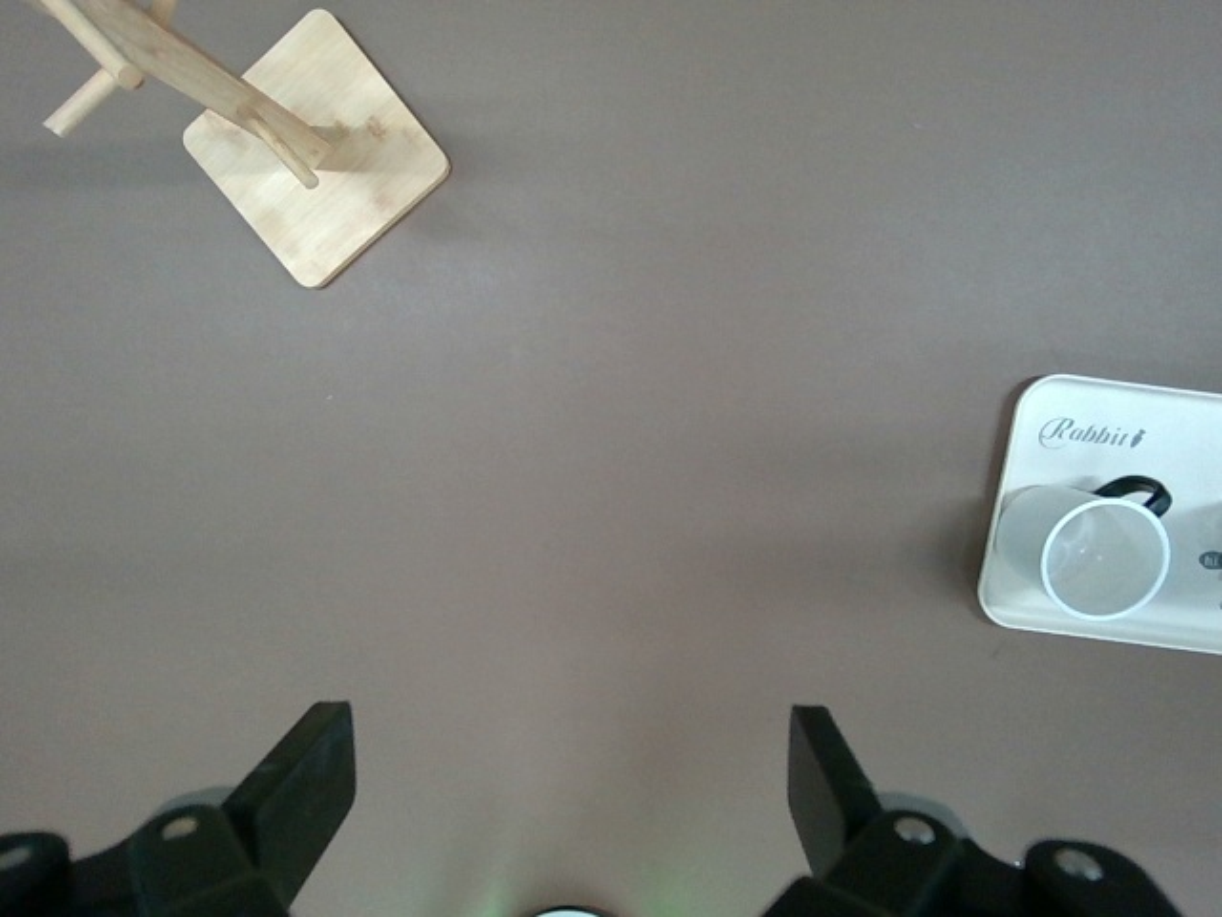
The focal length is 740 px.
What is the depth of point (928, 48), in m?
0.581
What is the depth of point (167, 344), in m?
0.631
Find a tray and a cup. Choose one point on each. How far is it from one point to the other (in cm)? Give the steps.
Tray: at (1083, 430), depth ~ 62.1 cm
Cup: at (1093, 549), depth ~ 63.0 cm
Gap in the image plane ~ 10.2 cm
Depth gap = 63.0 - 62.1 = 0.9 cm
Distance = sqrt(gap in the image plane**2 + depth gap**2) = sqrt(10.2**2 + 0.9**2) = 10.2 cm
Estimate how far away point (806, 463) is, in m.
0.633
